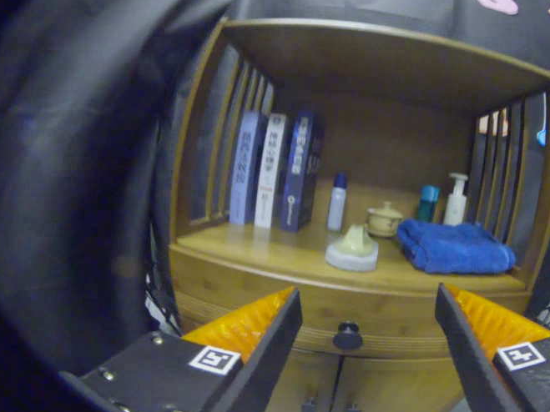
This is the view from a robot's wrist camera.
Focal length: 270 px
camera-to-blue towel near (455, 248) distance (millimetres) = 331
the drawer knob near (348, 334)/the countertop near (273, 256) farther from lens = countertop
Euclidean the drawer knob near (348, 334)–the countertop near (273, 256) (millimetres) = 162
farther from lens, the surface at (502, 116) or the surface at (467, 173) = surface at (467, 173)
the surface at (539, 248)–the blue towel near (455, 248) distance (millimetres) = 135
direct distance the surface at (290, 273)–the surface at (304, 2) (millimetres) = 919
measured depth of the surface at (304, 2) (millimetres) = 670
